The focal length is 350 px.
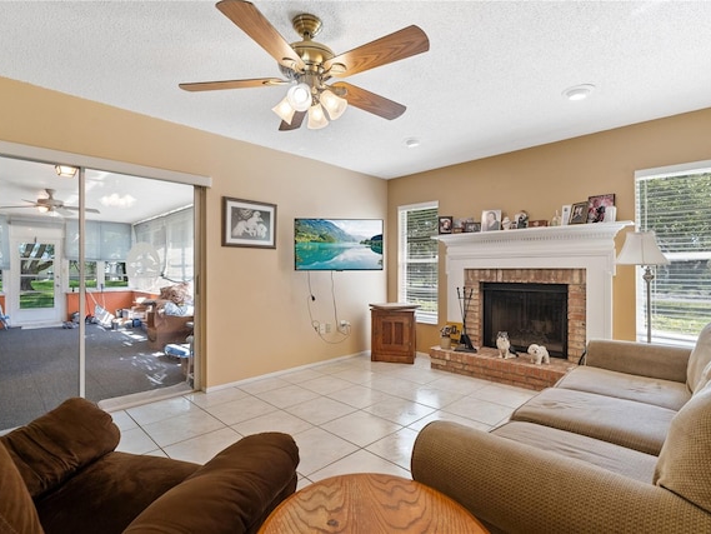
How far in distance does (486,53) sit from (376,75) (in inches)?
27.3

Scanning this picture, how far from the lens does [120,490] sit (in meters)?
1.11

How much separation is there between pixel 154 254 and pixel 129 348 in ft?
2.98

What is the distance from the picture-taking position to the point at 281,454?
3.62 ft

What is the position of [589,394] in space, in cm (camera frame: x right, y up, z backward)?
(131, -71, -199)

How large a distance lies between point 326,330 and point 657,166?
366 centimetres

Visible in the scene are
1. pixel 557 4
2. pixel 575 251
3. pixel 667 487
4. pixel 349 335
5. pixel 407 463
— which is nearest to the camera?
pixel 667 487

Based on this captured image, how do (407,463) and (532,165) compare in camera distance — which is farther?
(532,165)

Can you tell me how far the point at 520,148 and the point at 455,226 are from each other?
3.65 feet

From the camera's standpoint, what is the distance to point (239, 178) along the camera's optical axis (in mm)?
3602

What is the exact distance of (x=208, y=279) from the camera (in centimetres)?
336

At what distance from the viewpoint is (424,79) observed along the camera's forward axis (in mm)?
2448

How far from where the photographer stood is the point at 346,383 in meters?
3.65

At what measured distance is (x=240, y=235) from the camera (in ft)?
11.8

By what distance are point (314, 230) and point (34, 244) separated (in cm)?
242

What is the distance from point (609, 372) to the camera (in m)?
2.39

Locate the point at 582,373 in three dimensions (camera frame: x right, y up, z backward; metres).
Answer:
(1.50, -0.70, -2.35)

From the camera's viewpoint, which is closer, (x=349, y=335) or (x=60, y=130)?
(x=60, y=130)

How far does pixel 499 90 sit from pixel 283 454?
2.73 metres

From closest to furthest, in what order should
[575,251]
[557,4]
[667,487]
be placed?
[667,487]
[557,4]
[575,251]

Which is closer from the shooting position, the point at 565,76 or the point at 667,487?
the point at 667,487

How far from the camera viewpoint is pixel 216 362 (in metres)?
3.41

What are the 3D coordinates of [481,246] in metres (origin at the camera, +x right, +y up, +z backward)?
(1.47, 0.23, -4.14)
